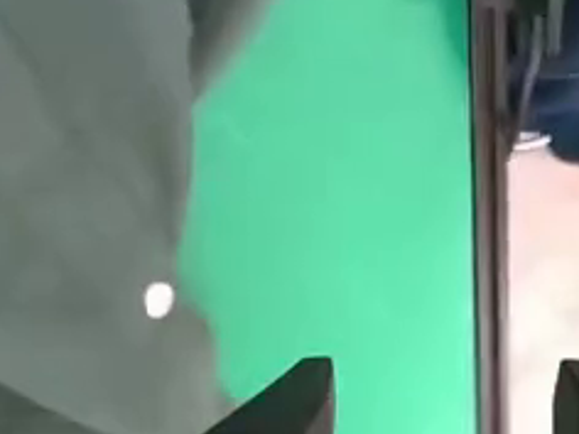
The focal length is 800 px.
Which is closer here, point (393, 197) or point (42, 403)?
point (42, 403)

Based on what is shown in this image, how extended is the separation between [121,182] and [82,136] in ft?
0.064

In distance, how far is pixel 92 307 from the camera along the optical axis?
254 mm

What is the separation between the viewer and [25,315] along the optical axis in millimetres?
241

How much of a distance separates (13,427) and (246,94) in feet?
0.491

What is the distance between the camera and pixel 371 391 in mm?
362

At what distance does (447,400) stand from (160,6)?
236 mm

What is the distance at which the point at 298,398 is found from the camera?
0.090 metres

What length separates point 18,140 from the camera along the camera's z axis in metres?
0.237

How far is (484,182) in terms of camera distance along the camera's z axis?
1.230 feet

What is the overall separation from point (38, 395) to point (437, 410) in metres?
0.203

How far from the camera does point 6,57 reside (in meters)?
0.231

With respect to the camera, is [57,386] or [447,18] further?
[447,18]

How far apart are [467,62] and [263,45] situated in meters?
0.101

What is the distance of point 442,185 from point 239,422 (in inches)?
11.63

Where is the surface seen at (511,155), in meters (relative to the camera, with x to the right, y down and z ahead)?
(0.107, -0.029, 0.375)

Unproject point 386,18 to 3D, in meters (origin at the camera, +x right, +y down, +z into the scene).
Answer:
(0.042, -0.085, 0.343)

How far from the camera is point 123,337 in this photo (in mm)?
262

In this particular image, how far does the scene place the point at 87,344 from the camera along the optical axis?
0.833 ft

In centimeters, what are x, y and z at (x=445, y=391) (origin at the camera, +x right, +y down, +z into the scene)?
(7.6, 8.5, 38.0)
